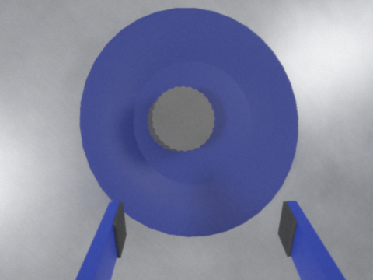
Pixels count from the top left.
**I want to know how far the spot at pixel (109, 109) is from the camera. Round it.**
Around 26 centimeters

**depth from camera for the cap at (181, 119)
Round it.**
Around 25 centimeters

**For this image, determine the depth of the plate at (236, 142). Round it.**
Around 30 centimeters

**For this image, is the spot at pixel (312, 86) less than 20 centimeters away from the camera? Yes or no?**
No

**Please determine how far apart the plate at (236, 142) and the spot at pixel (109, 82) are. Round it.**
Around 13 centimeters

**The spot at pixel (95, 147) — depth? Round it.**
Around 25 centimeters

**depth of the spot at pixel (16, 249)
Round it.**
Around 24 centimeters

